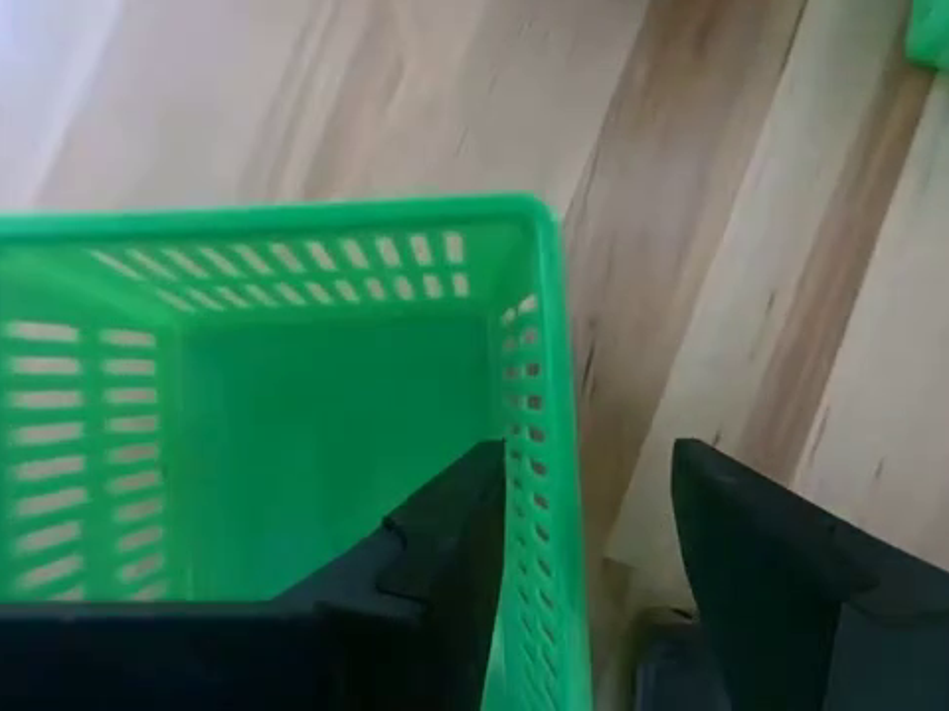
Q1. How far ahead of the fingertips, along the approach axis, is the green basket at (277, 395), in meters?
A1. around 0.059 meters

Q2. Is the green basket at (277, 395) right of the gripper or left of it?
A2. left

